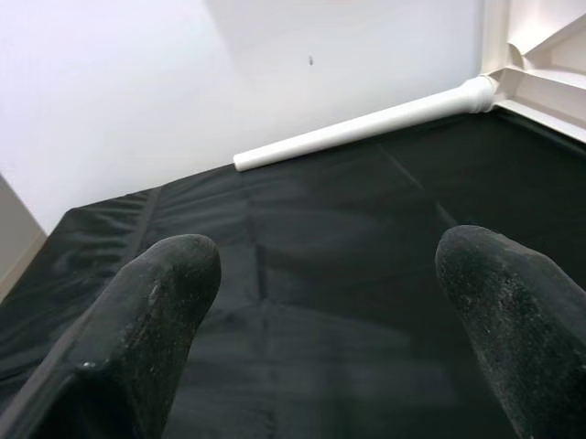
Of the spot at pixel (84, 319) and the spot at pixel (265, 346), which lies nearer to the camera? Tell me briefly.
Should be the spot at pixel (84, 319).
How far into the scene is the spot at pixel (232, 359), counting from the camera, in cm? A rough figure will do. Tell me briefly.
Around 27 cm.
Which one is more in the foreground, the spot at pixel (287, 270) or the spot at pixel (83, 86)? Tell me briefly.
The spot at pixel (287, 270), by the look of it.
How far apart, point to point, are the spot at pixel (287, 270) and the spot at pixel (265, 346), in cm? A rough figure will do. Tell me briefly.
About 8 cm.
camera to the spot at pixel (568, 18) distance pls
Use cm. A rough figure will do. Tell me briefly.
It's roughly 38 cm from the lens.
